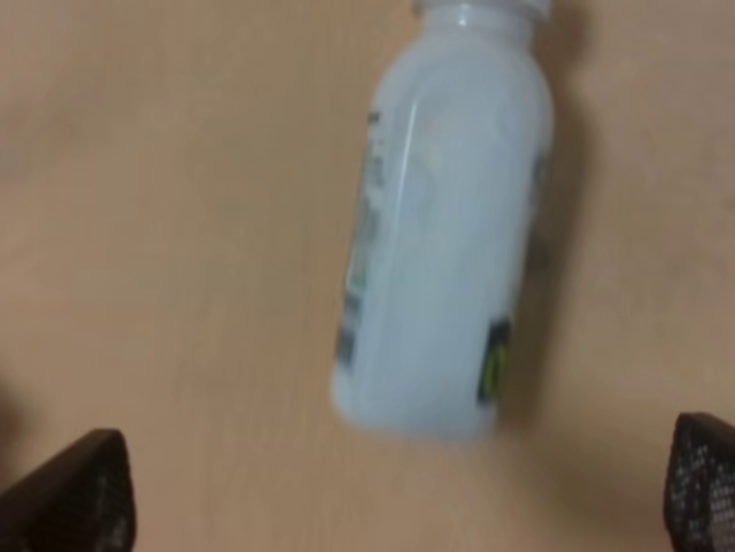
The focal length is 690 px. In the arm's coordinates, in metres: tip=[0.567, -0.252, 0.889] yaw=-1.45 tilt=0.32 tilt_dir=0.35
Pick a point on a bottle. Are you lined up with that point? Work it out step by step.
Bottle: at (461, 121)
Where the gripper would land: (402, 358)
Gap right in the image ≈ 0.017 m
Gap up in the image ≈ 0.071 m
Image right, in the arm's axes = (cos(yaw), sin(yaw)) = (cos(-1.45), sin(-1.45)) = (0.121, -0.993)
Image up, in the arm's axes = (-sin(yaw), cos(yaw)) = (0.993, 0.121)
Move = gap right × image right + gap up × image up = 0.017 × (0.121, -0.993) + 0.071 × (0.993, 0.121) = (0.073, -0.008) m
New position = tip + move = (0.567, -0.252) + (0.073, -0.008) = (0.640, -0.260) m
Length of the move = √(0.073² + (-0.008)²) = 0.073 m
Lined up (within 0.02 m)? 0.073 ≥ 0.02, so no
